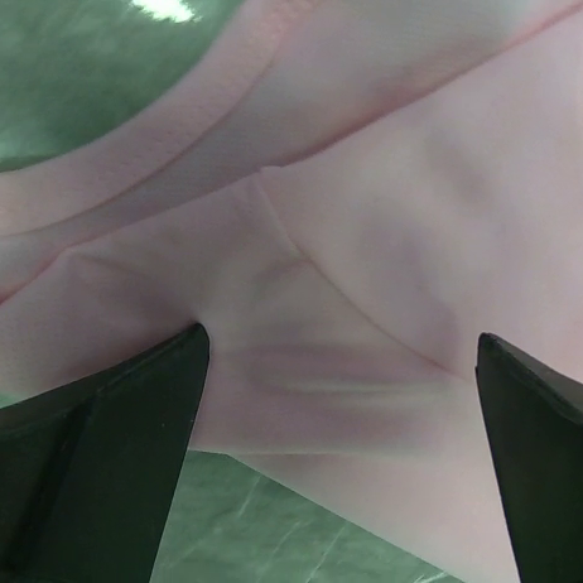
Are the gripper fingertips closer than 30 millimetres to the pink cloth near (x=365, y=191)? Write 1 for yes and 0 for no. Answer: 0
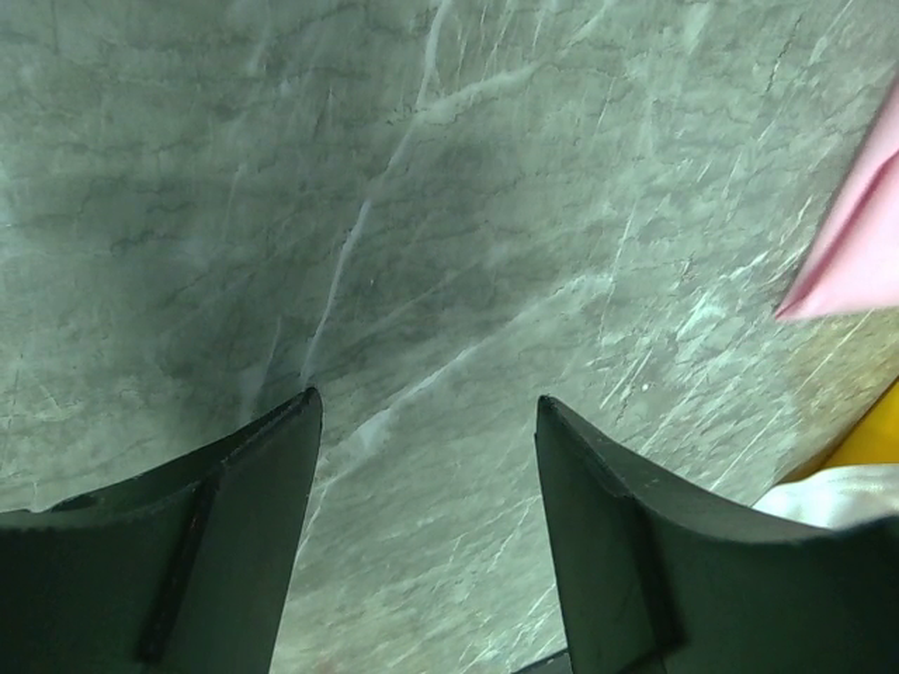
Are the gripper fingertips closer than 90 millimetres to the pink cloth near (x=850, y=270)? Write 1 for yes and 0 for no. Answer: 0
